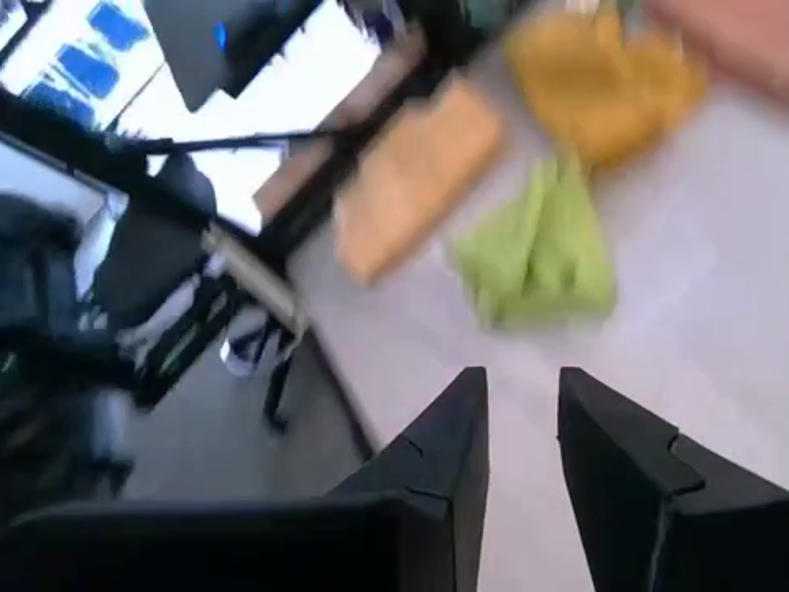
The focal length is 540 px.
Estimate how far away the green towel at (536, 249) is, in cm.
48.0
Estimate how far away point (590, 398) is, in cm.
8.9
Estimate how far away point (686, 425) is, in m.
0.385
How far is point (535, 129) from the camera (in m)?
0.567
